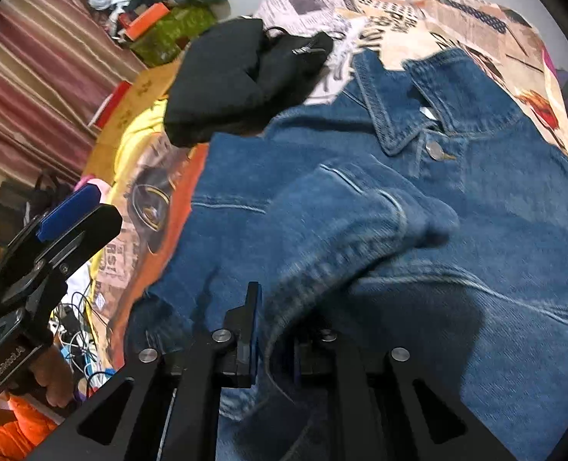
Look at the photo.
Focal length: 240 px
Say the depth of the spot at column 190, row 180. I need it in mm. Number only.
319
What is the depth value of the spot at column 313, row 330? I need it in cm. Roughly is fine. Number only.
8
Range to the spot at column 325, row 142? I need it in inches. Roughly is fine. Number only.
7
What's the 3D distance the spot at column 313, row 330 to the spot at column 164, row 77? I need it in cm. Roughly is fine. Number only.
80
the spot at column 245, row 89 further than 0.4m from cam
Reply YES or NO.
NO.
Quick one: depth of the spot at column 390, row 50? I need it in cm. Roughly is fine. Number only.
17
